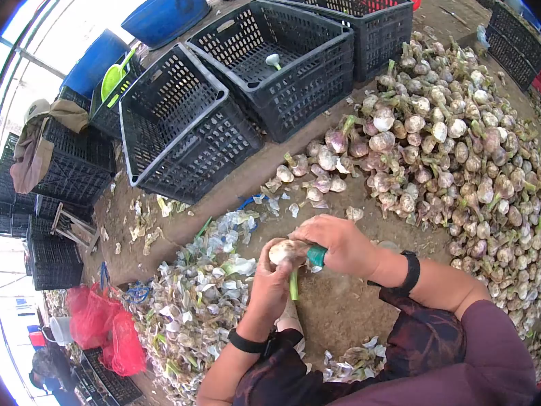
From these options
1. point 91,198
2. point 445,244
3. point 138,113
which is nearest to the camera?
point 445,244

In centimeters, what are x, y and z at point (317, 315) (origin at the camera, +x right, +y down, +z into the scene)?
(14.2, 34.0, 56.3)

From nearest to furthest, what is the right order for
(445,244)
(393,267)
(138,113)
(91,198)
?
(393,267), (445,244), (138,113), (91,198)

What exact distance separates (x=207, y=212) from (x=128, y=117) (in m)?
0.422

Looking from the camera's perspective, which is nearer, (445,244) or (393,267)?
(393,267)

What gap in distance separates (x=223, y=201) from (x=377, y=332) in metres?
0.639

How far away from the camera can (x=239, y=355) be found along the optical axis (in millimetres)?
261

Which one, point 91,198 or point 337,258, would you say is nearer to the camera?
point 337,258

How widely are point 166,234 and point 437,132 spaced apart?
83.9 cm

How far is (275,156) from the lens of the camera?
1.952ft

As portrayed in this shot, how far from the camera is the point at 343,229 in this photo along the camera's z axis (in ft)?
0.840

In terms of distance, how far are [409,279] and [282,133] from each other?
44.2cm

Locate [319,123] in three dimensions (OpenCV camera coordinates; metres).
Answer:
(0.144, -0.237, 0.584)

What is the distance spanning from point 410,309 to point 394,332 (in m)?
0.089

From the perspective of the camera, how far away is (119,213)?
28.29 inches

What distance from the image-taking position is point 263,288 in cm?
30.3

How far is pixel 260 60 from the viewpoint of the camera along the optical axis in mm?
634

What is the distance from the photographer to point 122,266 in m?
0.658

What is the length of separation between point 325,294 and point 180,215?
503mm

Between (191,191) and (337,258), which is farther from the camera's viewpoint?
(191,191)

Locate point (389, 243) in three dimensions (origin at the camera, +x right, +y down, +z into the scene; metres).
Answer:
(0.350, 0.119, 0.543)

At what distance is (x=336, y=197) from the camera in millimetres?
622

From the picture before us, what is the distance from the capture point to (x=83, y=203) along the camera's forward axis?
2.505 feet
